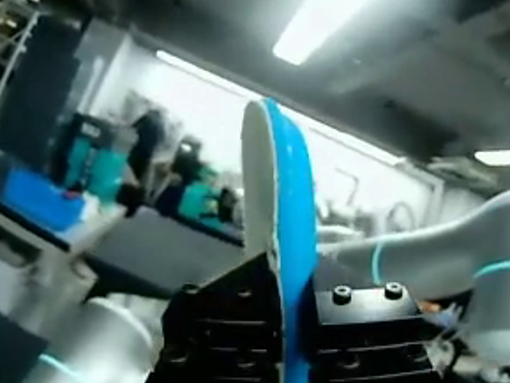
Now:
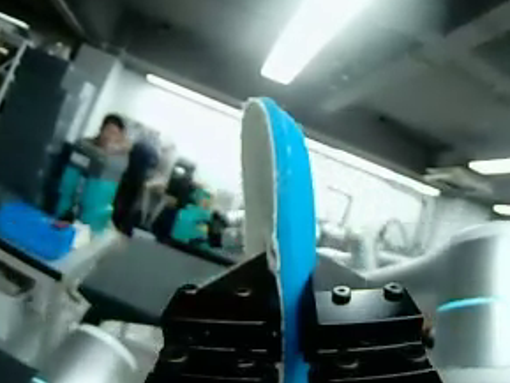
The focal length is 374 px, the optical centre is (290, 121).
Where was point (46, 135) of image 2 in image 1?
[57, 105]
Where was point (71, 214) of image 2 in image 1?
[80, 185]
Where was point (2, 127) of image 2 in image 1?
[10, 98]
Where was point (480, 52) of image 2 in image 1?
[494, 43]
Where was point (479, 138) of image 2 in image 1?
[487, 129]
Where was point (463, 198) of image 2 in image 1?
[466, 189]
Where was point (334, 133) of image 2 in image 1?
[342, 117]
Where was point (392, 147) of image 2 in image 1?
[399, 134]
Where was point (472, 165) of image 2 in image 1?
[478, 155]
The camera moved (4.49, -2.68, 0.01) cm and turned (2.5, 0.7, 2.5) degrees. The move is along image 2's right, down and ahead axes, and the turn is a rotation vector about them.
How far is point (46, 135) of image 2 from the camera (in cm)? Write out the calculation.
Same point in image 1: (57, 105)
Lens distortion: too large to triangulate
Depth ≈ 156.1 cm
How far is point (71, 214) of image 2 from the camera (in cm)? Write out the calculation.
Same point in image 1: (80, 185)
Lens distortion: too large to triangulate
Depth ≈ 172.8 cm
